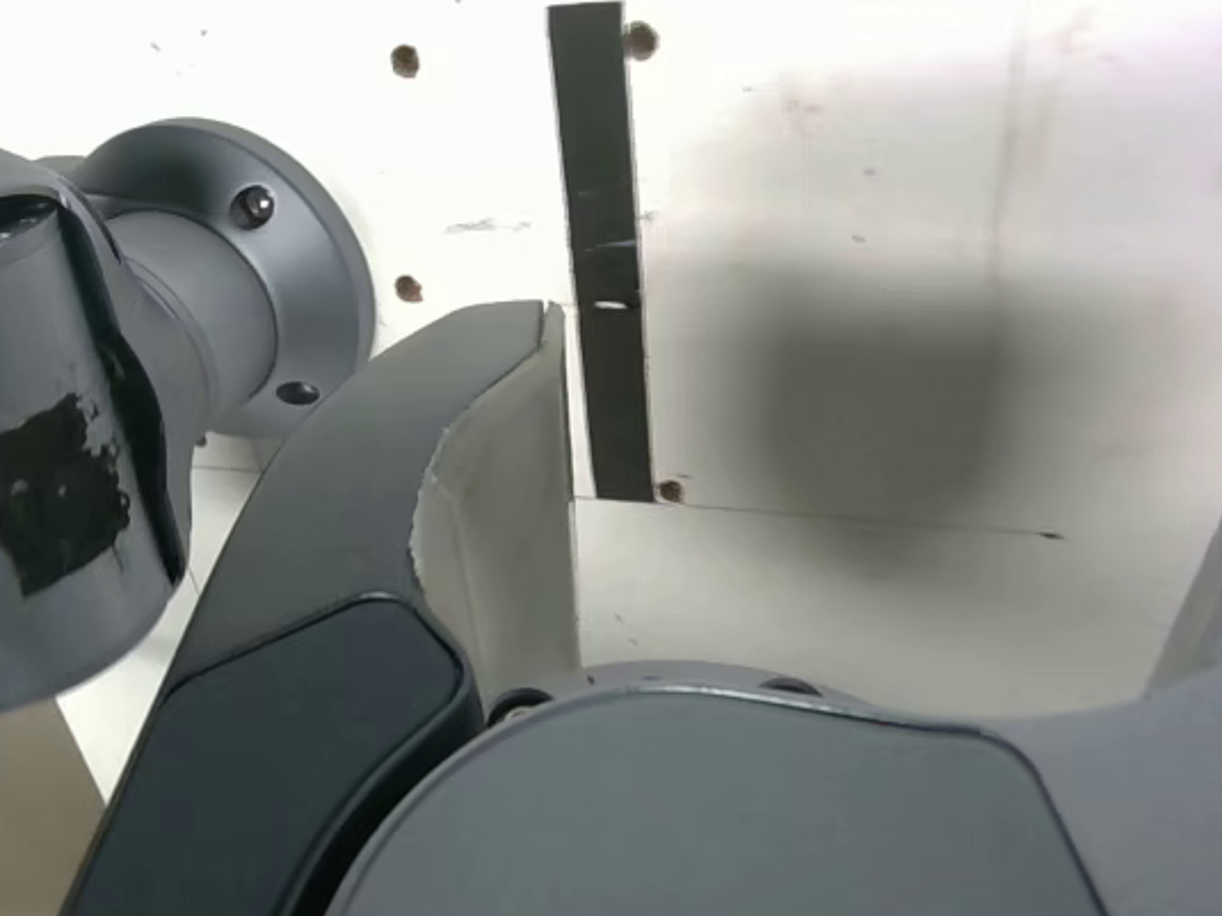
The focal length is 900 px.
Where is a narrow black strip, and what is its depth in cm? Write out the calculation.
Pixel: (604, 234)
Opposite edges: (583, 3), (625, 501)
Size in pixels = sqrt((625 - 583)^2 + (501 - 3)^2) = 500 px
True size: about 14.9 cm
Distance = focal length * true size / size in pixels = 900 * 14.9 / 500 = 26.8 cm
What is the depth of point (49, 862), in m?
2.100
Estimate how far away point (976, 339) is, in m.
0.237
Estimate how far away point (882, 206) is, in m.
0.227
